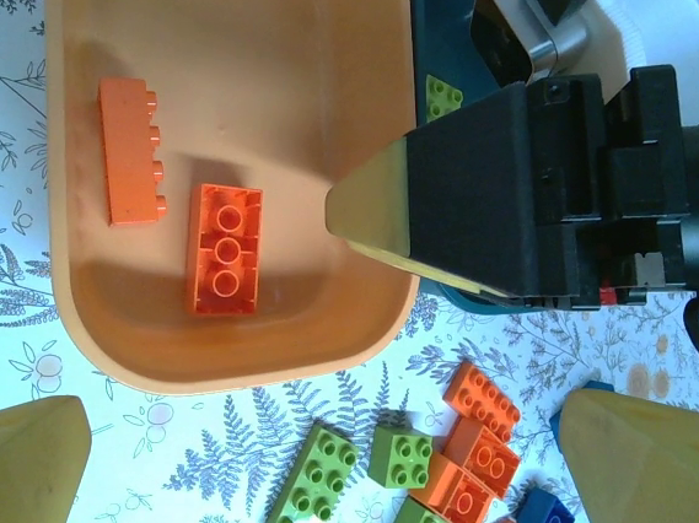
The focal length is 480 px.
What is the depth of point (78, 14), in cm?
22.5
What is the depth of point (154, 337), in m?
0.233
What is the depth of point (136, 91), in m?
0.211
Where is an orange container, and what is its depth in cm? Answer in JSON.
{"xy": [269, 48], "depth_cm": 27.4}
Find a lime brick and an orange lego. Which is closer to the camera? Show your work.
Lime brick: pixel (401, 456), depth: about 28.4 cm
Orange lego: pixel (128, 103), depth: about 20.8 cm
Compare the depths: 20.8 < 28.4
Closer: orange lego
